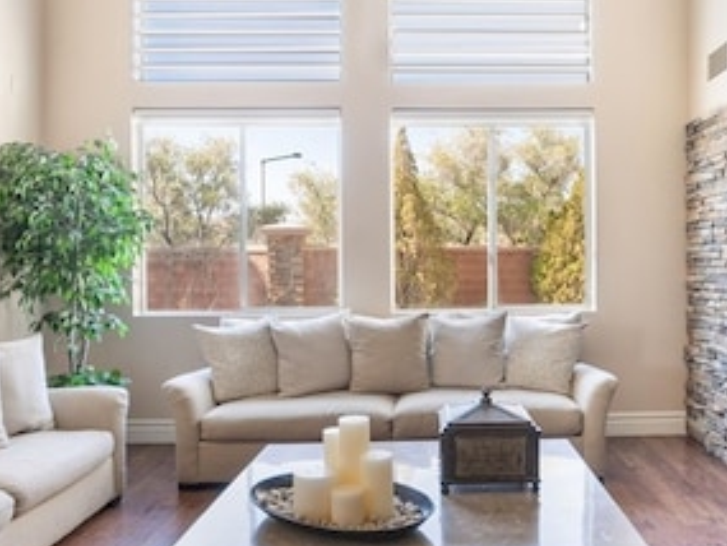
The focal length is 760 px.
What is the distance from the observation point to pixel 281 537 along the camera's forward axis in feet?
7.58

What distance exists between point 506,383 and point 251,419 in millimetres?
1553

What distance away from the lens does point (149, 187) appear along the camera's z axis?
5667 mm

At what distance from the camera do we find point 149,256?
18.6 ft

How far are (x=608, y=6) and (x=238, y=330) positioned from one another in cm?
339

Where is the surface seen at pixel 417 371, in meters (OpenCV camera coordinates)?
(0.36, 0.61, 4.72)

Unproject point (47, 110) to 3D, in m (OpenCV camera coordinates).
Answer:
(-2.17, -1.13, 5.65)

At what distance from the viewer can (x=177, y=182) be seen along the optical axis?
18.6 feet

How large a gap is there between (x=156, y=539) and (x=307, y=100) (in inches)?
123

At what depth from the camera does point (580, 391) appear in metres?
4.28

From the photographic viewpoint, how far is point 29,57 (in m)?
5.44

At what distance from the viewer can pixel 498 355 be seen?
4.75 meters

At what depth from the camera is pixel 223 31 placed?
5.61m

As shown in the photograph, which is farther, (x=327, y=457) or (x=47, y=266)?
(x=47, y=266)

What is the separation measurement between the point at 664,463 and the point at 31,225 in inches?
155

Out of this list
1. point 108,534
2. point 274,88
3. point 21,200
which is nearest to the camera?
point 108,534

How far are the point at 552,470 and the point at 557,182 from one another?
295cm

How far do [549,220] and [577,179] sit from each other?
0.36 meters

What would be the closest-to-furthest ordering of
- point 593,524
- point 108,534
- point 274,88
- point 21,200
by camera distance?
1. point 593,524
2. point 108,534
3. point 21,200
4. point 274,88

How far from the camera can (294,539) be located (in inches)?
89.9

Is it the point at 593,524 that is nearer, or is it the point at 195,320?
the point at 593,524

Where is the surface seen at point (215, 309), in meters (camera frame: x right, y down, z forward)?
(-1.02, 0.27, 5.59)

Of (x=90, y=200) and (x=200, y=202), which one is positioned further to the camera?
(x=200, y=202)
